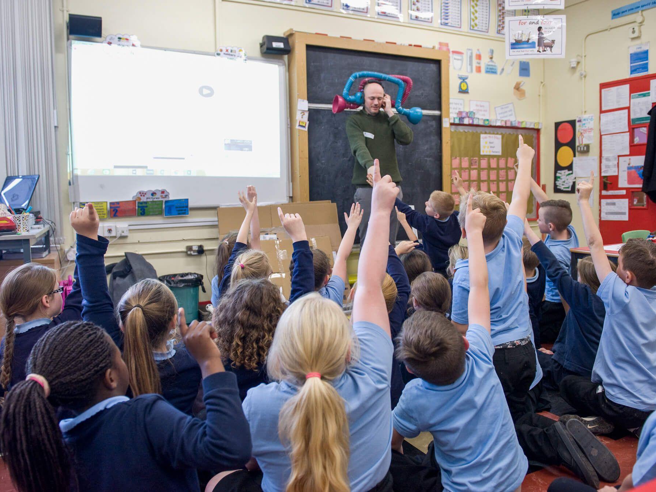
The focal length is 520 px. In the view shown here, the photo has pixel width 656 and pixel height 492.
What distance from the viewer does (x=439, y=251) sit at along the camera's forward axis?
3.55 metres

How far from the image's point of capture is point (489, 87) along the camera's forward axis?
5966 millimetres

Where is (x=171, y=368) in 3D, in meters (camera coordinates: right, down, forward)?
(-0.45, 0.35, 1.53)

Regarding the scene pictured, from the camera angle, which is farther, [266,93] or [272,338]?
[266,93]

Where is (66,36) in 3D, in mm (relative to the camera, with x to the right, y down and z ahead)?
(-1980, -1590, 4020)

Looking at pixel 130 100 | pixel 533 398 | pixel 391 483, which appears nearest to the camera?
pixel 391 483

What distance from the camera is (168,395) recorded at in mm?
1531

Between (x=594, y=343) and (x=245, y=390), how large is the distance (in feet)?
5.41

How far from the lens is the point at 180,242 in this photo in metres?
4.44

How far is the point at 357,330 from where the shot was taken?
128 centimetres

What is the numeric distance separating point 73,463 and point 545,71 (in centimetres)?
674

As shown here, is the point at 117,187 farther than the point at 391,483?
Yes

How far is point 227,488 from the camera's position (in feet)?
4.62

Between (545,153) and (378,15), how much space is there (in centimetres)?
280

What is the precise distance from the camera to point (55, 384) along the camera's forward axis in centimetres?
96

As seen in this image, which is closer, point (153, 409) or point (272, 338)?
point (153, 409)

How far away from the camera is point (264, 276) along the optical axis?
2038mm

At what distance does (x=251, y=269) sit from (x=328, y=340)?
40.3 inches

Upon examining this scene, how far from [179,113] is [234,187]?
76cm

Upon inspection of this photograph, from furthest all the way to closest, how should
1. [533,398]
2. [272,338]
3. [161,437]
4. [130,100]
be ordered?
[130,100] → [533,398] → [272,338] → [161,437]

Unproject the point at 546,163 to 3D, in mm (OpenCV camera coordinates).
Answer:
(2744, -1035, 6442)

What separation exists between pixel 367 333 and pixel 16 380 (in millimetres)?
1254

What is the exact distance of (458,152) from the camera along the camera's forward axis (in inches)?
229
